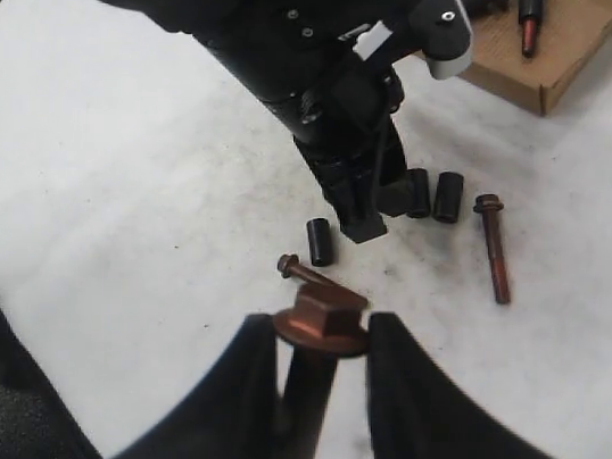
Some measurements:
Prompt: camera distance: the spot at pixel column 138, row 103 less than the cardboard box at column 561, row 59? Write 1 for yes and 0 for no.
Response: 0

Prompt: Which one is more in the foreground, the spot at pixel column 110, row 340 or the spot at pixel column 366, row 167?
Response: the spot at pixel column 366, row 167

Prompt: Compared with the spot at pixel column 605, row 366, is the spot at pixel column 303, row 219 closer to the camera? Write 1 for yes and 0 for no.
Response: 0

